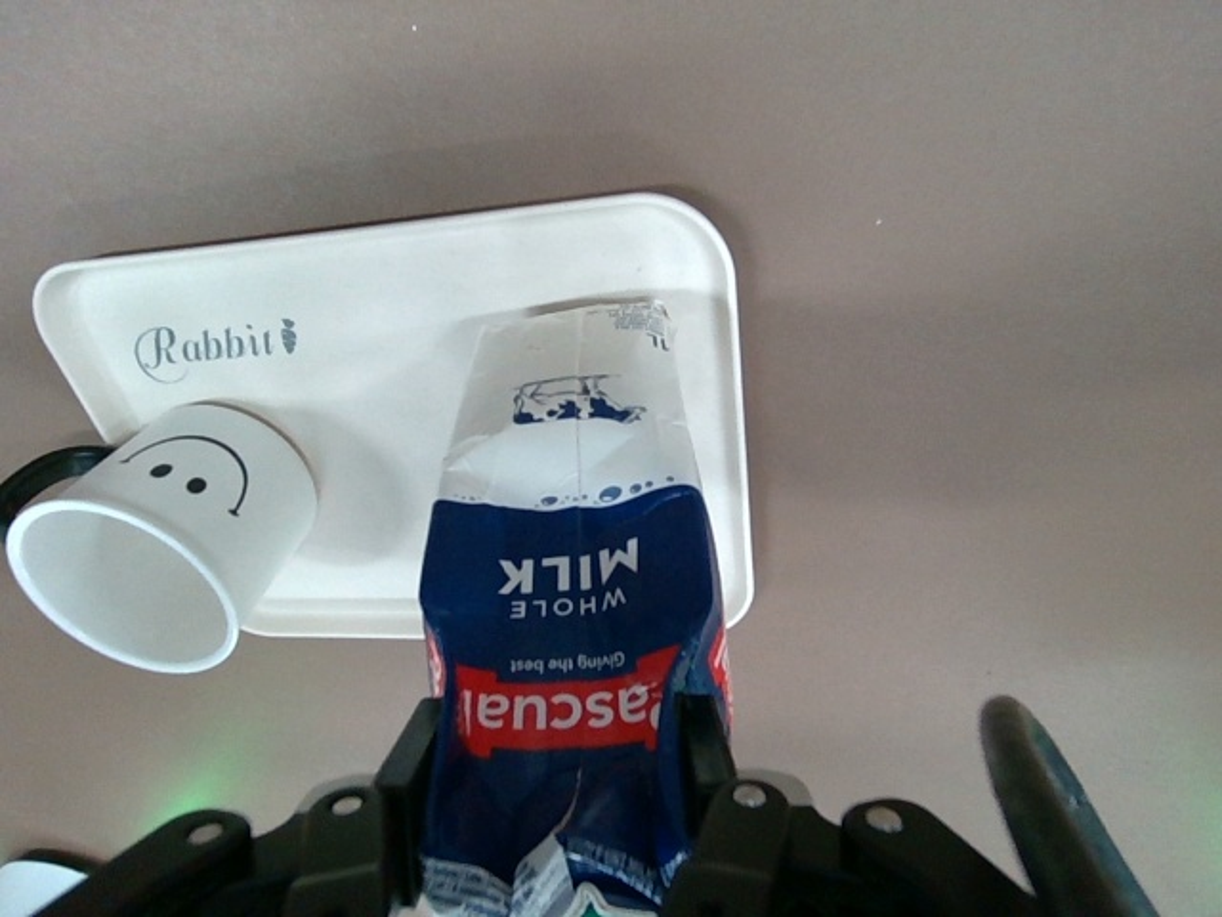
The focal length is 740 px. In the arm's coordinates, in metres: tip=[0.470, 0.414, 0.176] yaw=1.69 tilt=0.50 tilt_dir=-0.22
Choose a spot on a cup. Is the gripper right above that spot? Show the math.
Cup: pixel (176, 526)
Going straight down, the gripper lands at: (657, 375)
Offset right in the picture ≈ -0.172 m
Offset up in the picture ≈ -0.032 m
Picture right, in the arm's axes = (cos(yaw), sin(yaw)) = (cos(1.69), sin(1.69)) = (-0.119, 0.993)
Picture up, in the arm's axes = (-sin(yaw), cos(yaw)) = (-0.993, -0.119)
Move = offset right × picture right + offset up × picture up = -0.172 × (-0.119, 0.993) + (-0.032) × (-0.993, -0.119) = (0.052, -0.167) m
Goal = tip + move = (0.470, 0.414) + (0.052, -0.167) = (0.522, 0.247) m
Distance to move = √(0.052² + (-0.167)²) = 0.175 m
Lined up (within 0.02 m)? 0.175 ≥ 0.02, so no
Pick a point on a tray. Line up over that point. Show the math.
Tray: pixel (337, 333)
Going straight down, the gripper lands at: (657, 375)
Offset right in the picture ≈ -0.136 m
Offset up in the picture ≈ 0.014 m
Picture right, in the arm's axes = (cos(yaw), sin(yaw)) = (cos(1.69), sin(1.69)) = (-0.119, 0.993)
Picture up, in the arm's axes = (-sin(yaw), cos(yaw)) = (-0.993, -0.119)
Move = offset right × picture right + offset up × picture up = -0.136 × (-0.119, 0.993) + 0.014 × (-0.993, -0.119) = (0.002, -0.137) m
Goal = tip + move = (0.470, 0.414) + (0.002, -0.137) = (0.472, 0.277) m
Distance to move = √(0.002² + (-0.137)²) = 0.137 m
Lined up before the move (within 0.02 m)? 0.137 ≥ 0.02, so no
